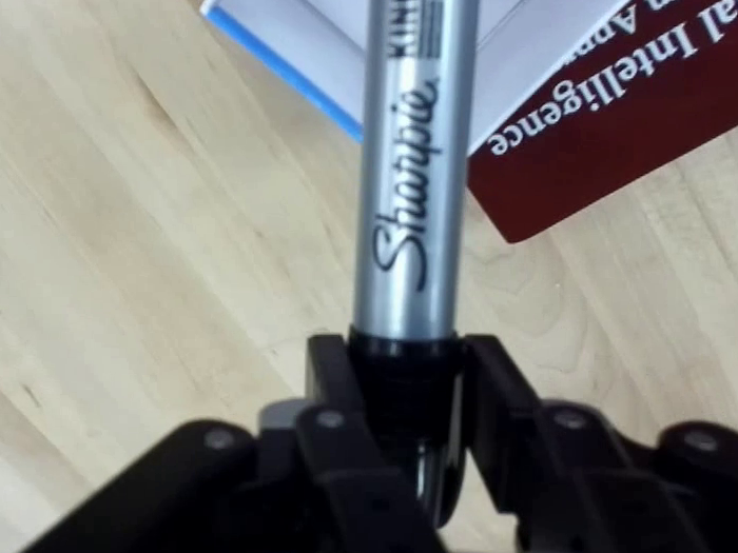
point (291, 337) distance to camera (inches)	17.1
farther from lens, point (190, 28) or point (435, 233)	point (190, 28)
camera-to-point (196, 231) distance (inches)	15.9
